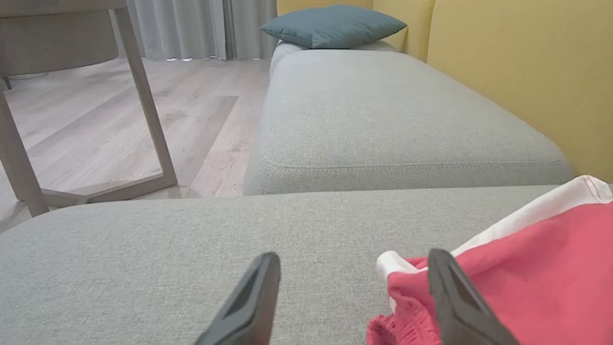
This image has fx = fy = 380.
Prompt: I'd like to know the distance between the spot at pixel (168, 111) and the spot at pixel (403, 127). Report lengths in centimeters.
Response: Roughly 169.2 centimeters in a straight line.

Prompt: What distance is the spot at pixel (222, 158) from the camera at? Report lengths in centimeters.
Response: Roughly 149.5 centimeters.

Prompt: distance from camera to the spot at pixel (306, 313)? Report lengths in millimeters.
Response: Roughly 238 millimeters from the viewpoint.

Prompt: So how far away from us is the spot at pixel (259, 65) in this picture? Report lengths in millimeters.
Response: 3342 millimeters.

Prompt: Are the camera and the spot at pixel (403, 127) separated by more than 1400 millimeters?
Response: No.

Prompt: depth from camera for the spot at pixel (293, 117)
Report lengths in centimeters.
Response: Around 72.9 centimeters.

